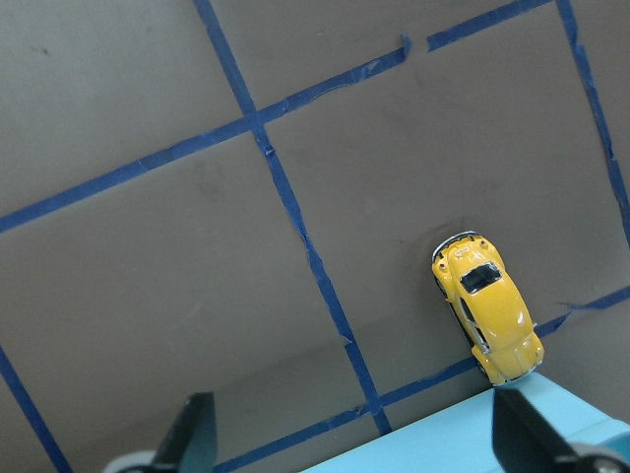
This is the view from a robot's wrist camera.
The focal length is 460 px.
From the camera, how far is the car? No need to be exact. Spell it out. Twenty-nine centimetres
Estimate the car's real width, not how big it looks in the image. No need to be exact. Spell it out. Four centimetres
Guess the length of the car. No need to be exact. Spell it out. Ten centimetres
